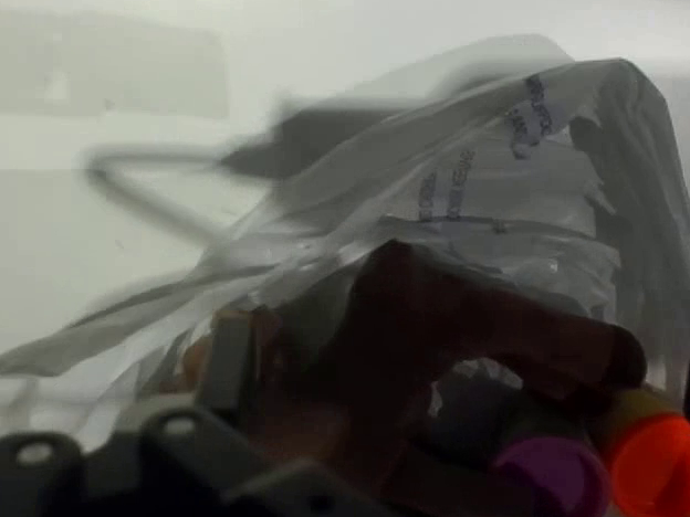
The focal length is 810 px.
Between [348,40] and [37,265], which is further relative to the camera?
[37,265]

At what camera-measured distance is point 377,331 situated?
32.9 centimetres

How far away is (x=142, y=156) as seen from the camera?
0.343 meters

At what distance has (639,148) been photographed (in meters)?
0.328

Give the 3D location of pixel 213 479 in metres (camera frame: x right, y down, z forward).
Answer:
(-0.016, 0.028, 0.102)

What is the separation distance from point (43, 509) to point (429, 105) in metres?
0.271

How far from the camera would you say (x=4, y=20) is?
32.3 cm

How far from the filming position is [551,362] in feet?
1.117

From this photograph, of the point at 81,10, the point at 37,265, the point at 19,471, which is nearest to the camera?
the point at 19,471

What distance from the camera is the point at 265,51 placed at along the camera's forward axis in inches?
13.05

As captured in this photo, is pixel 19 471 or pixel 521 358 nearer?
pixel 19 471

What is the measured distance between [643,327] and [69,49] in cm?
27.5

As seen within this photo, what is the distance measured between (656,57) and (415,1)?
0.104 metres

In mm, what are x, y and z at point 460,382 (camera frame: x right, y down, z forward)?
(54, 58, 381)

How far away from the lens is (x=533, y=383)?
37.4 cm

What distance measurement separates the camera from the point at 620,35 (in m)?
0.336

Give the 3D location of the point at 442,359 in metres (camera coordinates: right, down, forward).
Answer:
(0.039, 0.041, 0.330)

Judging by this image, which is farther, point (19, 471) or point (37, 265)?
point (37, 265)

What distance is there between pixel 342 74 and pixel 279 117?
0.105 feet

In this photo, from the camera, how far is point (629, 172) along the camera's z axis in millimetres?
335

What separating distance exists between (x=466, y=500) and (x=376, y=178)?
0.439ft

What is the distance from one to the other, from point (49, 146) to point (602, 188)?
9.26 inches

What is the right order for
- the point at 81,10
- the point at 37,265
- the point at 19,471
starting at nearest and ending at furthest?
the point at 19,471 < the point at 81,10 < the point at 37,265
